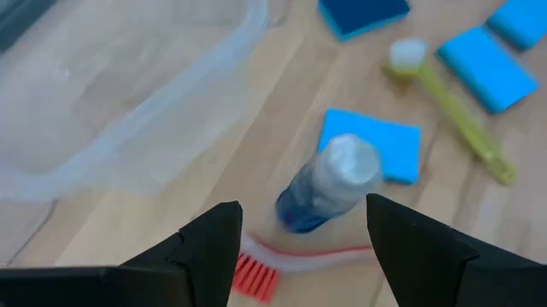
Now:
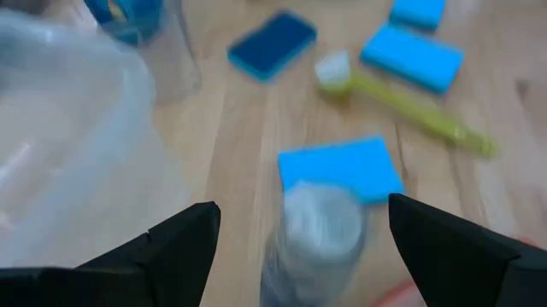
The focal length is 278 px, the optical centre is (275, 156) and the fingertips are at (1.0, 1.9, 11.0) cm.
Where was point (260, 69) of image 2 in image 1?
[342, 28]
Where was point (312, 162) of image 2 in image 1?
[352, 126]
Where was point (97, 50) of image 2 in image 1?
out of view
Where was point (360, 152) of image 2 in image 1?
[395, 134]
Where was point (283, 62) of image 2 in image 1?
[365, 29]
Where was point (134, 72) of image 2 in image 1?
[256, 10]
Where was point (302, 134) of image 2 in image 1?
[353, 99]
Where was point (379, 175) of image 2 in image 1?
[402, 160]
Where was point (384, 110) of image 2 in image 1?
[434, 108]
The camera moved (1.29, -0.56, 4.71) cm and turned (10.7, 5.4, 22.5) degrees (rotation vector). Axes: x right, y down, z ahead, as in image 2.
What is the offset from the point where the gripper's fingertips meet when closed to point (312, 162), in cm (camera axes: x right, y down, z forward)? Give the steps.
In image 1: (352, 126)
Lens distortion: small
Corrected for the turn = (352, 126) rotated by (-10.7, -5.4, -22.5) degrees = (318, 156)
Disparity in x = 318 − 312 = 6 px, too small to triangulate
Estimated depth ≈ 25.7 cm
Right of the camera = (x − centre x) × depth ÷ focal length = (312 − 275) × 25.7 ÷ 278 = 3.4 cm
Down from the camera = (y − centre y) × depth ÷ focal length = (162 − 156) × 25.7 ÷ 278 = 0.6 cm
From the fingertips = (right, down, depth) − fingertips = (3.4, 0.6, 25.7) − (1.0, 1.9, 11.0) = (2.4, -1.3, 14.7) cm
Is that point where the fingertips would close? no
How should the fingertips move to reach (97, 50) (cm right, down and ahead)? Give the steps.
In image 1: out of view, so can't triangulate
Estimated depth ≈ 14.4 cm
Right of the camera ≈ -9.4 cm
Down from the camera ≈ -5.6 cm
From the fingertips = (right, down, depth) − fingertips = (-9.4, -5.6, 14.4) − (1.0, 1.9, 11.0) = (-10.4, -7.5, 3.4) cm
Is that point where the fingertips would close? no
